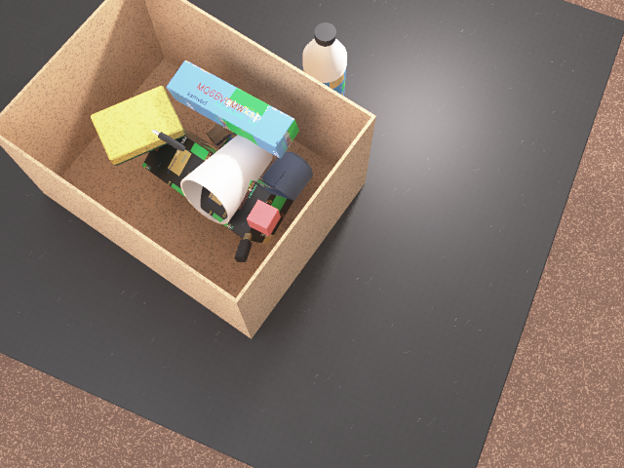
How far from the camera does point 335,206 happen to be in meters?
1.07

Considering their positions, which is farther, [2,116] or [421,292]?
[421,292]

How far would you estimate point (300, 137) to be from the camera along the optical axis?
116.8 cm

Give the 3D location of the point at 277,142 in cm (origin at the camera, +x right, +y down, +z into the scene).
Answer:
(-4.5, -11.9, 98.0)

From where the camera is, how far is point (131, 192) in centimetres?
116.3

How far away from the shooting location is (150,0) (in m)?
1.08

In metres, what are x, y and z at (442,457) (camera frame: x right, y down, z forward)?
(0.180, 0.310, 1.037)

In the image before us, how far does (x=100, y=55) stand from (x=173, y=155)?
0.587ft

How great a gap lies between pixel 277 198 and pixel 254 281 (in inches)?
6.29

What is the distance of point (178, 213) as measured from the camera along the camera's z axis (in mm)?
1152

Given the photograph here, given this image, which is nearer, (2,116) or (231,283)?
(2,116)

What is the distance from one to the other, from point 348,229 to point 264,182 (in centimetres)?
16.2

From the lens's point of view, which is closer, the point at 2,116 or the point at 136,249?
the point at 2,116

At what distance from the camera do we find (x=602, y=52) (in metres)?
1.25

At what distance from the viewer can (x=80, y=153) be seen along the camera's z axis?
118.3 cm

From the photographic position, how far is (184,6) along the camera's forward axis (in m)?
1.03

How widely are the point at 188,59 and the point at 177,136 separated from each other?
19.0 centimetres
